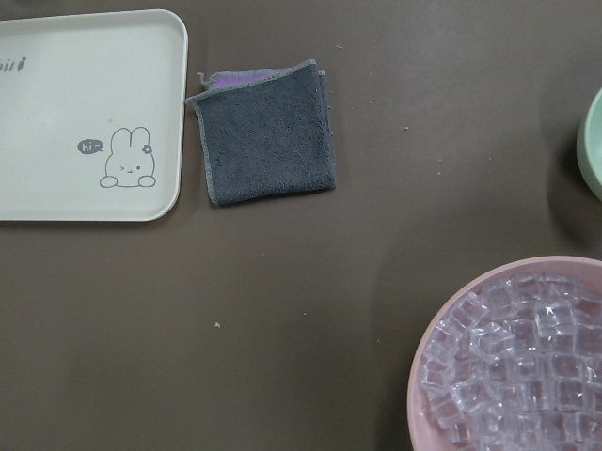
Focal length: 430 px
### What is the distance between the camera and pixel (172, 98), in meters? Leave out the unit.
0.445

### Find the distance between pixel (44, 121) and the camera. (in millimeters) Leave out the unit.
463

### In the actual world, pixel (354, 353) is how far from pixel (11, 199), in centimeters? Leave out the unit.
38.5

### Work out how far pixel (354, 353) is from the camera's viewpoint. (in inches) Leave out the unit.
15.4

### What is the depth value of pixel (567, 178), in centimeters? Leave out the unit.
38.5

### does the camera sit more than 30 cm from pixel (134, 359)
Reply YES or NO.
YES

